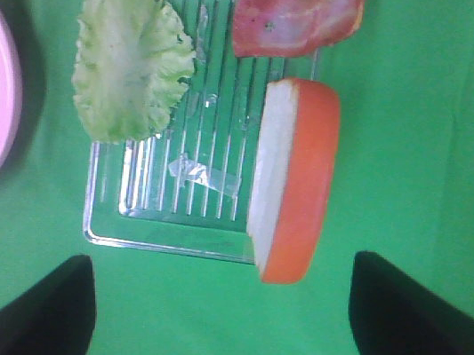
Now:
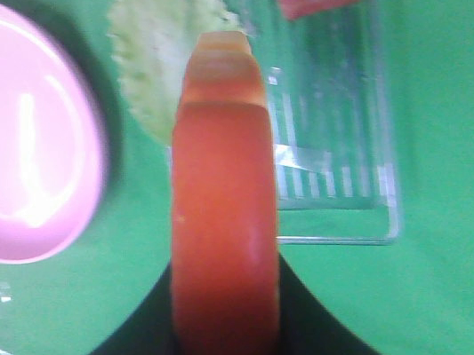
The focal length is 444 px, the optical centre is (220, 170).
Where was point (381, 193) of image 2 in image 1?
hidden
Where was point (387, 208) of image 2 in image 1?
hidden
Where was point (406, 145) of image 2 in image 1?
hidden
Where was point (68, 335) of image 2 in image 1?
out of view
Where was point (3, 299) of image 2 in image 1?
out of view
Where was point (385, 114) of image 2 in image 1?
hidden
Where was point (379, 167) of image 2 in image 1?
hidden
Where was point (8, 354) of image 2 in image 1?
out of view
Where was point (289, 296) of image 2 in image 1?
on the gripper
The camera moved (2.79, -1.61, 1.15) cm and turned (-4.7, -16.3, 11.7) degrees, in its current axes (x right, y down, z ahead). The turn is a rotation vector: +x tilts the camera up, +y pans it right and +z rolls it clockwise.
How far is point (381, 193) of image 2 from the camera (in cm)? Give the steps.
Match in image 1: hidden, so can't triangulate
Depth ≈ 29.3 cm
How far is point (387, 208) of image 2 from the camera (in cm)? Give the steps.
Match in image 1: hidden, so can't triangulate
Depth ≈ 29.4 cm
